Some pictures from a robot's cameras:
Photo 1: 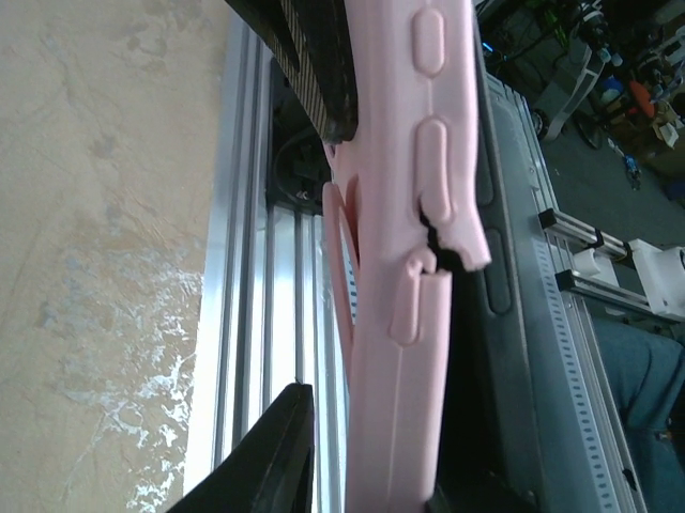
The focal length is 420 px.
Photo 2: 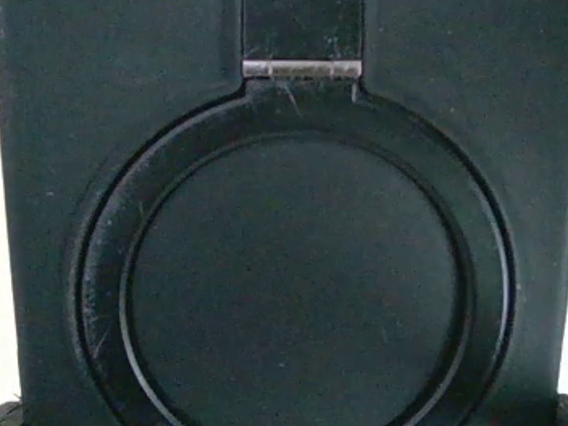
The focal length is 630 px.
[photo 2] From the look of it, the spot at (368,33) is 8 cm from the camera.
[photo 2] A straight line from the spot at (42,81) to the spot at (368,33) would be 4 cm long.
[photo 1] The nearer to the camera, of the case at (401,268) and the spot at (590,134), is the case at (401,268).
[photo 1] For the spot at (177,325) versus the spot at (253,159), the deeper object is the spot at (253,159).
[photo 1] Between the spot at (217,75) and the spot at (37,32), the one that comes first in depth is the spot at (37,32).
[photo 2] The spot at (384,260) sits 8 cm from the camera.
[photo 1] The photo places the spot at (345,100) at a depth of 7 cm.
